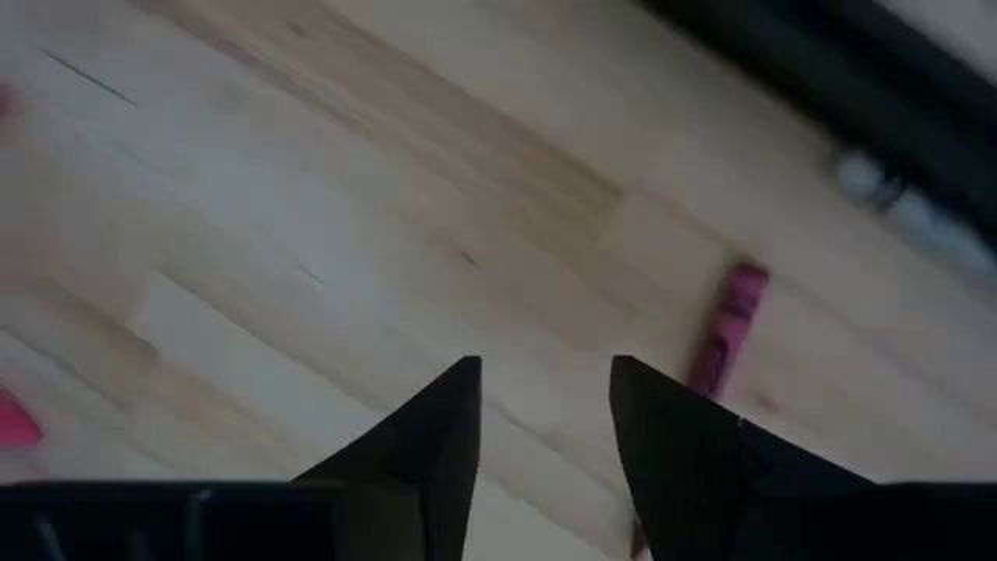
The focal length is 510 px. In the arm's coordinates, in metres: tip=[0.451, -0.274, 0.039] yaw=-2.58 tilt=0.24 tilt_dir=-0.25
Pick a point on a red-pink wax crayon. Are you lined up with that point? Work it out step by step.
Red-pink wax crayon: at (745, 285)
Where the gripper would land: (562, 328)
Offset right in the picture ≈ 0.048 m
Offset up in the picture ≈ 0.014 m
Picture right, in the arm's axes = (cos(yaw), sin(yaw)) = (cos(-2.58), sin(-2.58)) = (-0.846, -0.533)
Picture up, in the arm's axes = (-sin(yaw), cos(yaw)) = (0.533, -0.846)
Move = offset right · picture right + offset up · picture up = 0.048 · (-0.846, -0.533) + 0.014 · (0.533, -0.846) = (-0.033, -0.037) m
Goal = tip + move = (0.451, -0.274) + (-0.033, -0.037) = (0.418, -0.311) m
Distance to move = √((-0.033)² + (-0.037)²) = 0.050 m
Lined up (within 0.02 m)? 0.050 ≥ 0.02, so no
